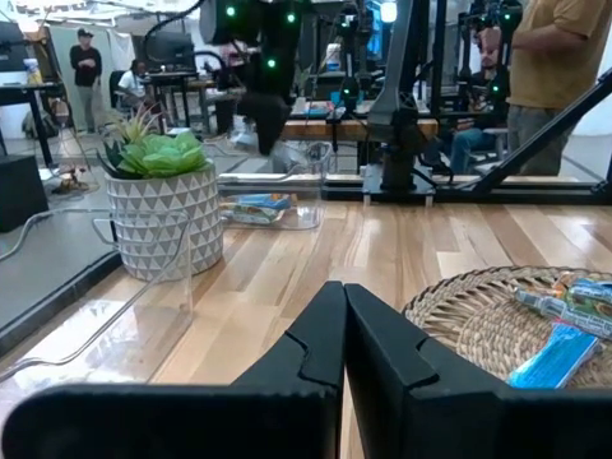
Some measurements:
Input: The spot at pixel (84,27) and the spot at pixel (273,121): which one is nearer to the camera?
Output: spot at pixel (273,121)
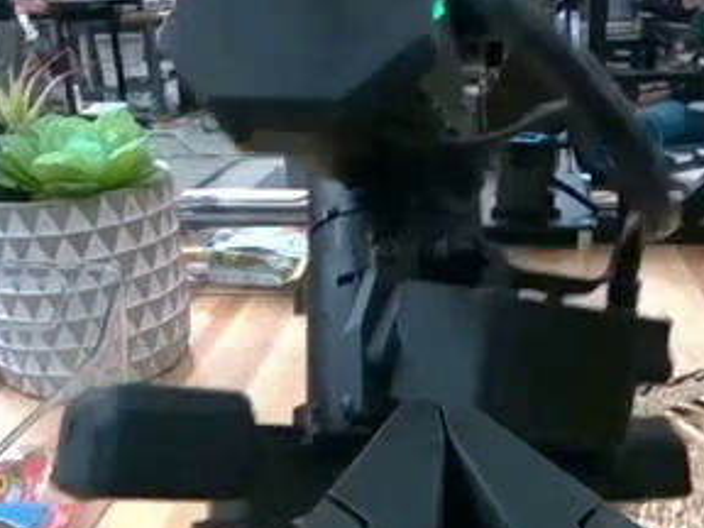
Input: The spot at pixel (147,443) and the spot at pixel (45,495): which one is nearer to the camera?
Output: spot at pixel (147,443)
